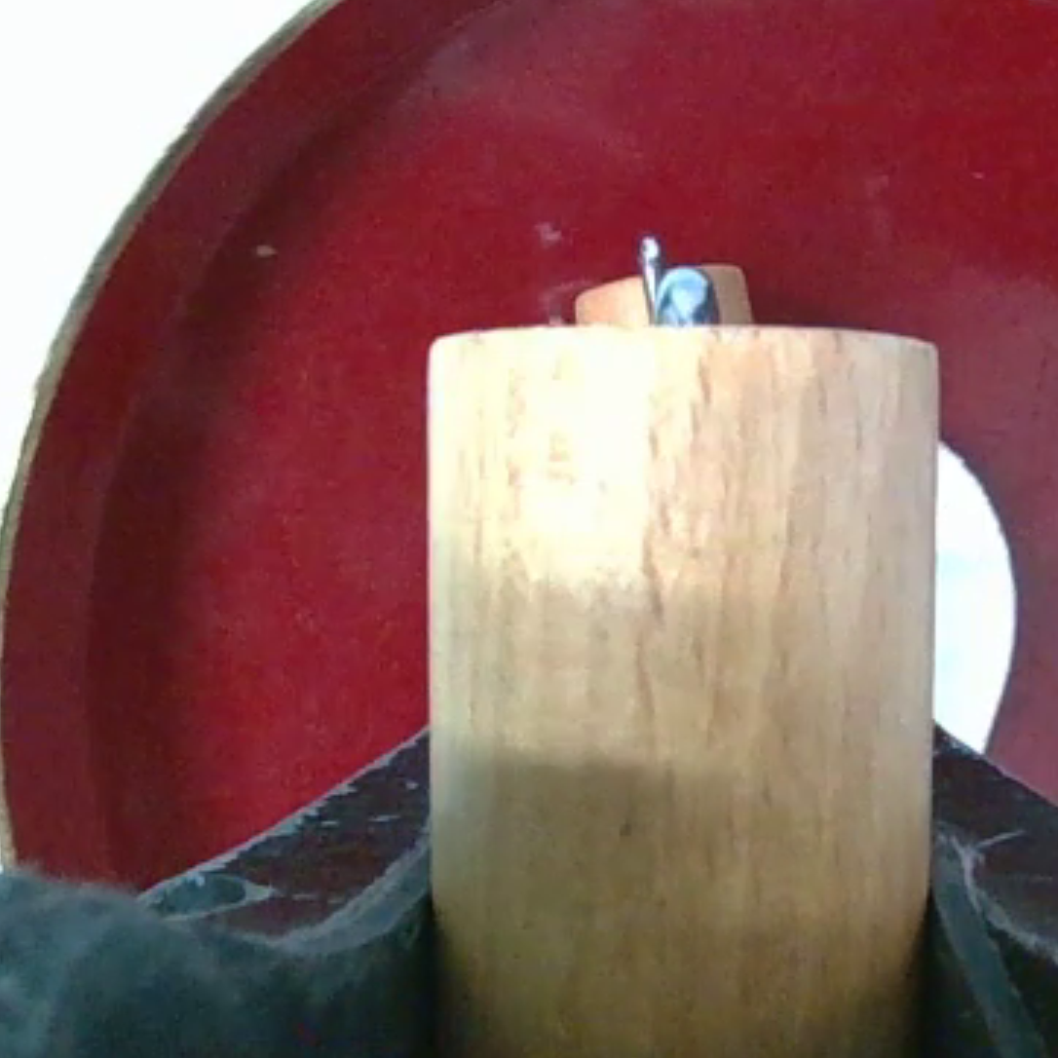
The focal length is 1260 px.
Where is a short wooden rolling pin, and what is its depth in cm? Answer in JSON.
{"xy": [682, 472], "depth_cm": 7.6}
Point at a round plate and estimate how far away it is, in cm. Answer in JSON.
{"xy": [767, 48], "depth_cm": 24.1}
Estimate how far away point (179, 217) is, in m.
0.200
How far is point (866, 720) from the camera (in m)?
0.081
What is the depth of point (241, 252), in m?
0.217
